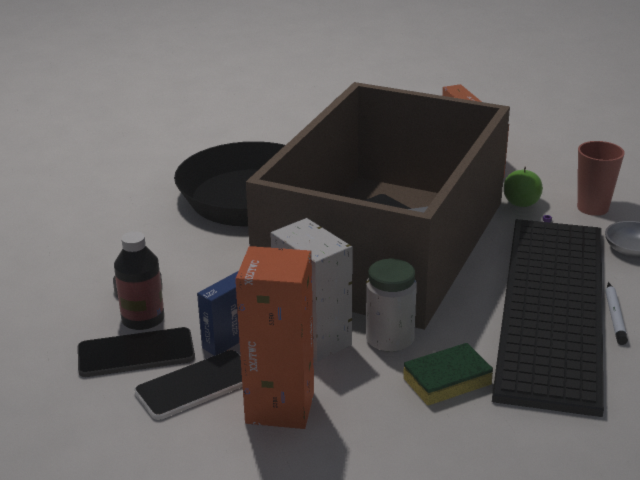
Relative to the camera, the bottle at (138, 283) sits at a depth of 1.32 m.
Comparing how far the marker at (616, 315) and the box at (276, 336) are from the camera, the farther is the marker.
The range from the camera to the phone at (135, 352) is 1.30 m.
